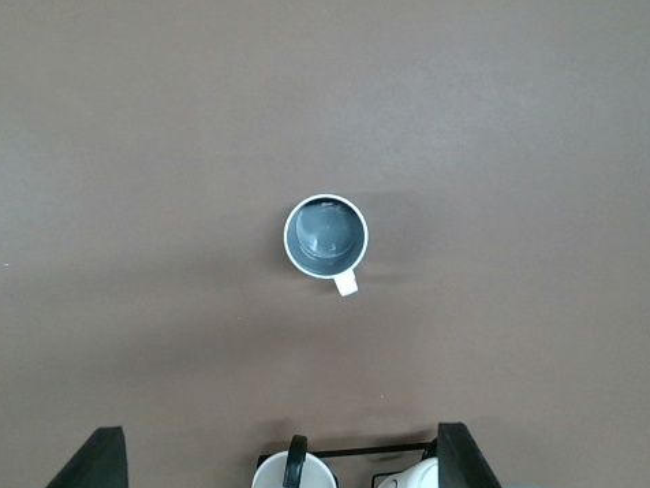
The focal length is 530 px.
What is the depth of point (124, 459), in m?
0.151
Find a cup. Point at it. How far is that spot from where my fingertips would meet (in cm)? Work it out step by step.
Where the fingertips would meet: at (282, 434), depth ≈ 16.4 cm
Cup: at (324, 231), depth ≈ 60.8 cm
Ahead = object depth − fingertip depth = 60.8 − 16.4 = 44.4 cm
Right of the fingertips ≈ 1.9 cm
Down from the fingertips ≈ -7.1 cm
Total distance = √(ahead² + right² + down²) = √(44.4² + 1.9² + (-7.1)²) = 45.0 cm
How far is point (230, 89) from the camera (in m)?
0.596
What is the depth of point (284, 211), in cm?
61.0
